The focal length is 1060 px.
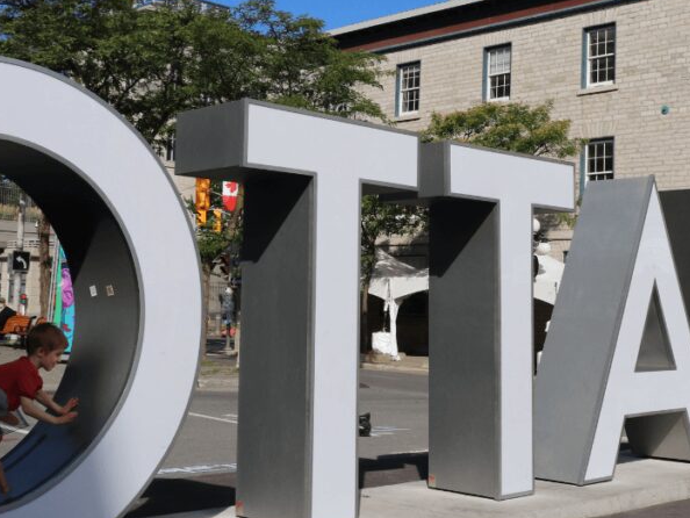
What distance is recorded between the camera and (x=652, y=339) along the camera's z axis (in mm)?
9894

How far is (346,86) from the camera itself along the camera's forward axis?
28.1m

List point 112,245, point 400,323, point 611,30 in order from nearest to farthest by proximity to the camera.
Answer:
point 112,245
point 611,30
point 400,323

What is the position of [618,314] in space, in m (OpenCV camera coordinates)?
(2.25, 0.45, 8.79)

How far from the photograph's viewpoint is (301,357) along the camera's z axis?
6.57 metres

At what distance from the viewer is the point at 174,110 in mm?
25704

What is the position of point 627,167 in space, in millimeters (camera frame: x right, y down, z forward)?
(7277, -2349, 27275)

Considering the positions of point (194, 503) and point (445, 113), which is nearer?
point (194, 503)

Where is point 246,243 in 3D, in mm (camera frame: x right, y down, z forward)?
(-648, -105, 7020)

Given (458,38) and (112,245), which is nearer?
(112,245)

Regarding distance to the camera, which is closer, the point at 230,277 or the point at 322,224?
the point at 322,224

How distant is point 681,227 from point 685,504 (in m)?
2.82

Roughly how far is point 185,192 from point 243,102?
114ft

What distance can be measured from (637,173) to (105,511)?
23.1m

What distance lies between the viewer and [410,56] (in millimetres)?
32837

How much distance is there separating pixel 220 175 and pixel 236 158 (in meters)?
0.44

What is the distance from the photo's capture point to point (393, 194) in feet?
24.6

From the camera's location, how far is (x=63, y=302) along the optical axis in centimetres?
2111

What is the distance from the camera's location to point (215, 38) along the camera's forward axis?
81.7 ft

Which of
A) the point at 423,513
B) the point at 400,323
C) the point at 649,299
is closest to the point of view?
the point at 423,513

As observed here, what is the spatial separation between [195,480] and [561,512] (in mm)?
3252

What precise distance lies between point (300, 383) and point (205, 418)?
8.10 m

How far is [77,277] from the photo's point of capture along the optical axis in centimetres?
645
